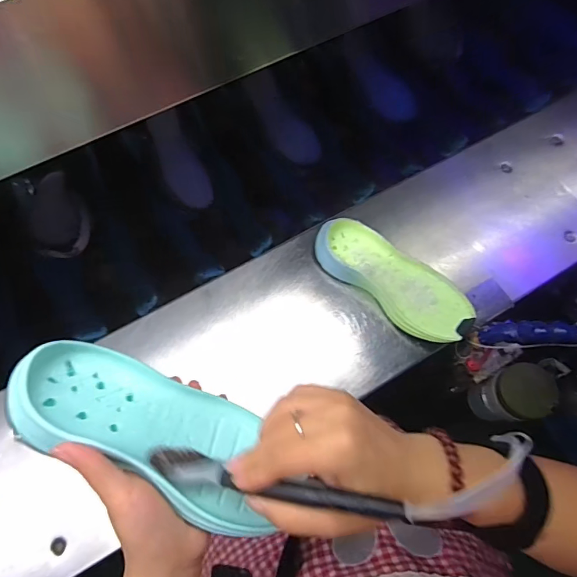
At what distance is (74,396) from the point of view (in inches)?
11.49

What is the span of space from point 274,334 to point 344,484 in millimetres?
341

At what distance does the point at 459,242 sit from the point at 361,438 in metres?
0.478

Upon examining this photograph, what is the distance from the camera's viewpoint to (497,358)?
0.624 meters

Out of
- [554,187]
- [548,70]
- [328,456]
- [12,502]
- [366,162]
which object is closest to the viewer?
[328,456]

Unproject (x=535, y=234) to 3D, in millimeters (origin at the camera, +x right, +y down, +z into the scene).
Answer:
(370, -81, 636)

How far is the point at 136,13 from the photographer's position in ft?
1.588

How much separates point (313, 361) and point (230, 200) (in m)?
0.306

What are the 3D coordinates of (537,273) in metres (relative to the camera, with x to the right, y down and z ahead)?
(0.357, -0.022, 0.611)

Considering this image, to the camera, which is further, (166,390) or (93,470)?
(166,390)

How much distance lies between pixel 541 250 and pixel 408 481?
508mm

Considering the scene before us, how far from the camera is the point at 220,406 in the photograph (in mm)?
341

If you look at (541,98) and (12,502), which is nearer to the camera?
(12,502)

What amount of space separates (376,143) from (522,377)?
44.0 centimetres

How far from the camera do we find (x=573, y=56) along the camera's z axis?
35.12 inches

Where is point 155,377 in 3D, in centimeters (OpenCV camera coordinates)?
(-10.2, 6.9, 32.7)

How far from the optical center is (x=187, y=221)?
2.230 ft

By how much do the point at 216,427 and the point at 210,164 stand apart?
0.478 m

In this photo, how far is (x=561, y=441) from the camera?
1.108 m

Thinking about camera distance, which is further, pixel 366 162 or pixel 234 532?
pixel 366 162

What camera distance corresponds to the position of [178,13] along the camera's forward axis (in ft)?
1.773

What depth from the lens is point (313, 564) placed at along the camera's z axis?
0.398 m

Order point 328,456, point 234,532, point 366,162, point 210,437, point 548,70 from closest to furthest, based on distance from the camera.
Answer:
point 328,456
point 234,532
point 210,437
point 366,162
point 548,70
